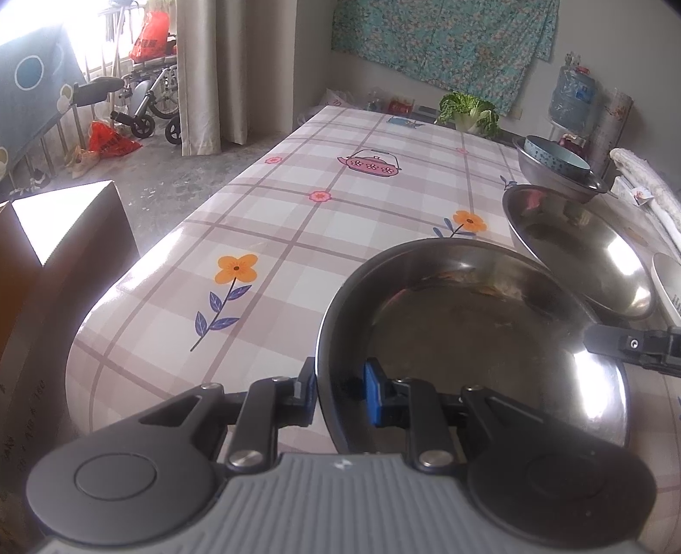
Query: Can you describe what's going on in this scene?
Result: A black gripper is at the near edge of a large metal bowl on a table covered with a checked, flower-patterned cloth. More bowls and a leafy green plant are further along the table, and another gripper reaches in from the right. Behind it are a patterned cloth on the wall, a large water bottle and a curtain beside a bright opening.
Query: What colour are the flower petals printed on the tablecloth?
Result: Orange
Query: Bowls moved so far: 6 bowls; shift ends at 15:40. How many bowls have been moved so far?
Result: 6 bowls have been moved so far.
Query: how far is the spot at x=206, y=168 from the tabletop at x=296, y=202 in real life
Answer in cm. Roughly is fine. Leave out the unit.
Result: 126
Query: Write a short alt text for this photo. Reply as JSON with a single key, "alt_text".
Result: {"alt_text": "A black gripper at the edge of a metal bowl on a table with a checked, flowery cloth"}
Query: Is distance camera to the tabletop at x=296, y=202 smaller than 20 cm? (Y/N)
Result: N
